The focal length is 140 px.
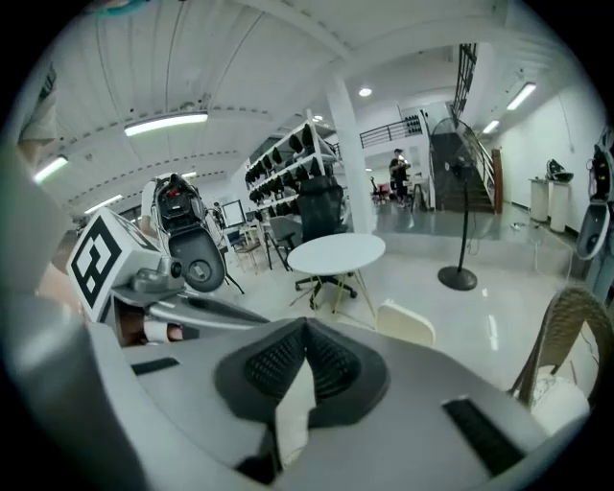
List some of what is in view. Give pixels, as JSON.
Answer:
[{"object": "white chair", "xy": [406, 322]}]

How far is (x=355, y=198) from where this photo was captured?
5.983ft

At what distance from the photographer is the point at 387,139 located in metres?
5.416

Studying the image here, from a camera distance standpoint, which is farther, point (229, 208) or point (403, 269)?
point (229, 208)

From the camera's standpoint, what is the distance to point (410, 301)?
1016 mm

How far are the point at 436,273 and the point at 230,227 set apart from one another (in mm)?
3166

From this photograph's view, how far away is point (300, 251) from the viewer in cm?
76.4

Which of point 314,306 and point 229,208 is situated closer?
point 314,306

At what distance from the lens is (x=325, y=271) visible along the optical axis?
0.503 m

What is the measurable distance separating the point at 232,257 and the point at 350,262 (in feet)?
10.856

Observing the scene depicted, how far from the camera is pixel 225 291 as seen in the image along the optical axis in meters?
1.823

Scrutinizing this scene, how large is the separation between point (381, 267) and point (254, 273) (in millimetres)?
1833

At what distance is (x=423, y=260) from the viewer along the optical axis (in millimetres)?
1488

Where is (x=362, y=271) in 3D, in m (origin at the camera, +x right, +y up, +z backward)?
(0.622, -0.295, -1.626)

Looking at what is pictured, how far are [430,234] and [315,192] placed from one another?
1.490 metres

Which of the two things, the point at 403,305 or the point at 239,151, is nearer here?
the point at 403,305

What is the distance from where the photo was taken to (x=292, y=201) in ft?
6.711

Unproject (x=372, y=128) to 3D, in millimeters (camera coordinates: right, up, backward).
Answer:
(3116, 5823, -5577)
